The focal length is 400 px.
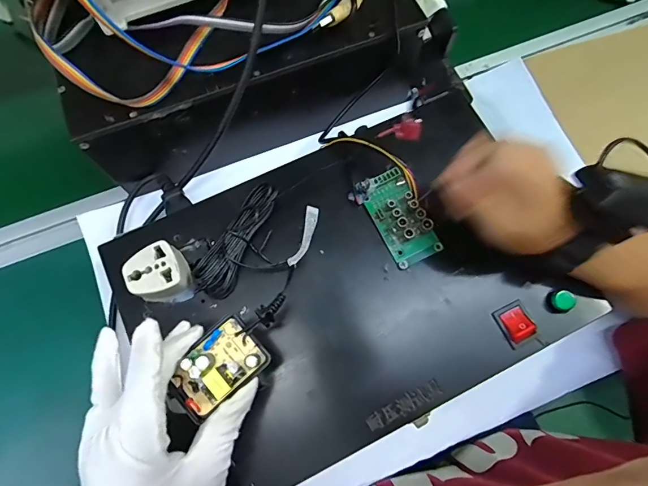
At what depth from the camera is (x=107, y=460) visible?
7.76 inches

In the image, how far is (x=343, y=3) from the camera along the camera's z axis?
1.020 feet

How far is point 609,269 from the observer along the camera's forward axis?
0.291 metres

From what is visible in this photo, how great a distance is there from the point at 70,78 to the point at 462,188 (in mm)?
295

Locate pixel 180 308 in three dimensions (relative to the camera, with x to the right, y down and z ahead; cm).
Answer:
(-11.2, 5.1, 31.3)

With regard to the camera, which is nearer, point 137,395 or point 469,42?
point 137,395

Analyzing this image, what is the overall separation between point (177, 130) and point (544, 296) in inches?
12.72

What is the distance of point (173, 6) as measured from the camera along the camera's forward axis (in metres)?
0.318

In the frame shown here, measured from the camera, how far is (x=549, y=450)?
0.909 ft

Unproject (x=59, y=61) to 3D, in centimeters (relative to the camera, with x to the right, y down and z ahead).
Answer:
(-19.7, -13.5, 29.9)

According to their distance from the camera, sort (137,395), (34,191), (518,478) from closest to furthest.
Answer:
1. (137,395)
2. (518,478)
3. (34,191)

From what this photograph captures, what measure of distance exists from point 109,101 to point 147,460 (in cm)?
25.1

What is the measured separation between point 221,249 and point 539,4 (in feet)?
1.783

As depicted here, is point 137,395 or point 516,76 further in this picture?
point 516,76

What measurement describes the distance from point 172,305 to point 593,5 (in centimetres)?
56.6

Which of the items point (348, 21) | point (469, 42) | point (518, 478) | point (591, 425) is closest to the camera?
point (518, 478)

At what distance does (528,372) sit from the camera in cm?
35.0

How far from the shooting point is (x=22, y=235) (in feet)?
1.323

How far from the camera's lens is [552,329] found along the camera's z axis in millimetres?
302

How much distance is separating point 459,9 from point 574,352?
1.945 feet

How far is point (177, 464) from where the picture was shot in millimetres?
209

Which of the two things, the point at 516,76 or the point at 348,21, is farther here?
the point at 516,76

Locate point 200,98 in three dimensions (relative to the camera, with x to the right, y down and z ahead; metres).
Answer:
(-0.097, -0.113, 0.313)
